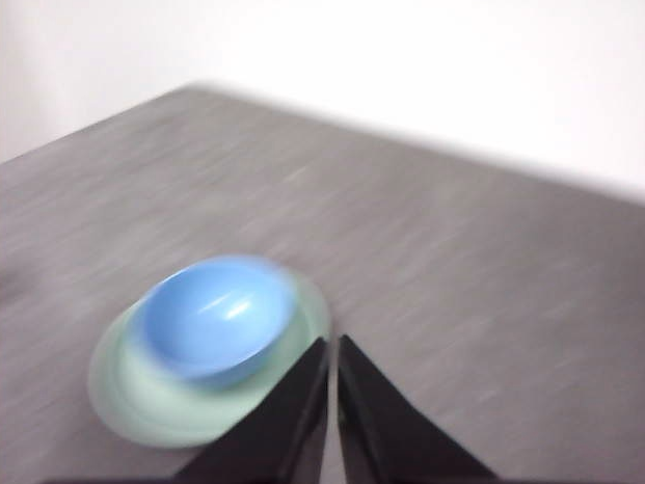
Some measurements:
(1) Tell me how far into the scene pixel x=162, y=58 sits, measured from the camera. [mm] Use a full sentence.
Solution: From the lens, pixel x=162, y=58 is about 1022 millimeters away.
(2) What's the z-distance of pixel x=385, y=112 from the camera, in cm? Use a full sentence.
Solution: The camera is separated from pixel x=385, y=112 by 81.1 centimeters.
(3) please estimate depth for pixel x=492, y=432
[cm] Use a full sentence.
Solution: From where the picture was taken, pixel x=492, y=432 is about 38.5 centimeters away.
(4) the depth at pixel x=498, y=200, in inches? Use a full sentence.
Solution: The z-distance from the camera to pixel x=498, y=200 is 25.7 inches.
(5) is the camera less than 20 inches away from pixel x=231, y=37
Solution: no
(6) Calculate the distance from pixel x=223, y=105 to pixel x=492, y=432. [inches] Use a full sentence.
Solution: The direct distance between pixel x=223, y=105 and pixel x=492, y=432 works out to 30.5 inches.
